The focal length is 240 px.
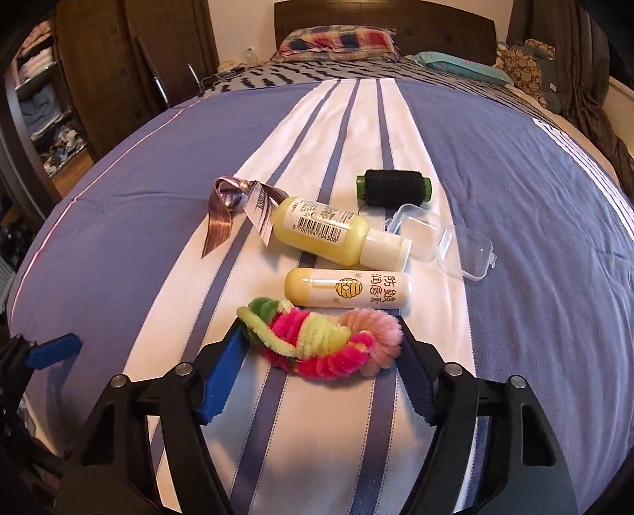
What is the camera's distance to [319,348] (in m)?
0.10

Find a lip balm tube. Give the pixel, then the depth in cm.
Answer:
(349, 291), 11.8 cm

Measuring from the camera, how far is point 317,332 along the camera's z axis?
10.0cm

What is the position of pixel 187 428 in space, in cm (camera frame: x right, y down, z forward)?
(-3.4, 4.4, 4.7)

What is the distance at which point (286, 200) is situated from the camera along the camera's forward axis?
5.74 inches

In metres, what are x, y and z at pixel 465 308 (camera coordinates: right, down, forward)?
(0.084, 0.027, 0.116)

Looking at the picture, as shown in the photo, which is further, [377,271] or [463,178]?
[463,178]

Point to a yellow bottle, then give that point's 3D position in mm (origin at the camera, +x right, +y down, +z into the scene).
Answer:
(328, 234), at (7, -14, 133)

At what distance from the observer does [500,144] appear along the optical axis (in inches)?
9.91

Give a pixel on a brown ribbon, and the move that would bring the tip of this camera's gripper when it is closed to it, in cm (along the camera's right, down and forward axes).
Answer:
[226, 214], offset (-7.2, -7.3, 5.1)

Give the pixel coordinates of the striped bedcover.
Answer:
[535,237]

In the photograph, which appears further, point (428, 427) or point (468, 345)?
point (468, 345)

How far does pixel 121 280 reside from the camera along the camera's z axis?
157 millimetres

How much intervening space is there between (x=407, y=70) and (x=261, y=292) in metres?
1.04

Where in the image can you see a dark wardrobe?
(99, 79)

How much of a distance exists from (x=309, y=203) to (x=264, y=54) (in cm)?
187.0

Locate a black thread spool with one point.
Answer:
(392, 188)

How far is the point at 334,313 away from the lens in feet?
0.41

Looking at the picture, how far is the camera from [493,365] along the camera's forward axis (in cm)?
9.2

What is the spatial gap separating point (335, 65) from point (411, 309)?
1.15m

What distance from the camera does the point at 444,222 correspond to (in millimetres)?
158

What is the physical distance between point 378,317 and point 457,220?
11.0 centimetres

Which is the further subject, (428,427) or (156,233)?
(156,233)
